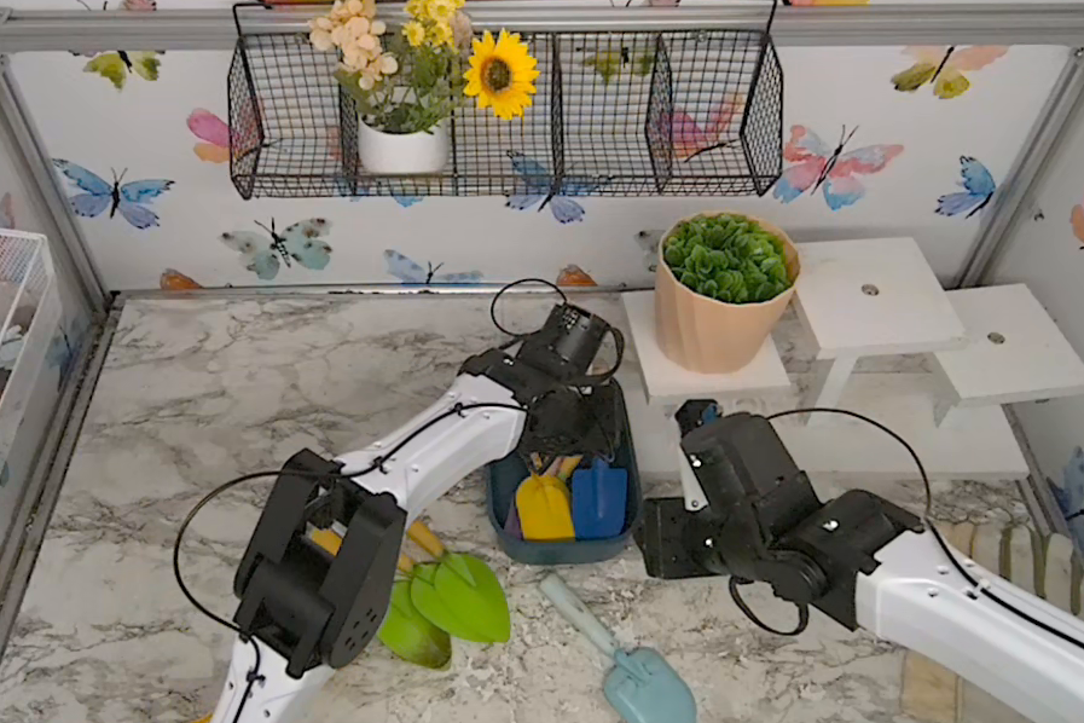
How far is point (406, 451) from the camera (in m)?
0.652
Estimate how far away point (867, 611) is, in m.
0.570
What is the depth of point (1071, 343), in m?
0.966
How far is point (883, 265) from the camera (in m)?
0.943
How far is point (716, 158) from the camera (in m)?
1.123
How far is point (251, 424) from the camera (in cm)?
110.0
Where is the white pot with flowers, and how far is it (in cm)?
(419, 61), 88.3 cm
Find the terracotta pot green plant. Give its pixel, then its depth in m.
(726, 279), 0.852 m
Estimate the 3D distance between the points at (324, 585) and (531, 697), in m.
0.370
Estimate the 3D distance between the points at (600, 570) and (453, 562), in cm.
15.8
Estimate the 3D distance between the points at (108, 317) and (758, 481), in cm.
94.2
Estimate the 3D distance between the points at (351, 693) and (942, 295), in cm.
71.0
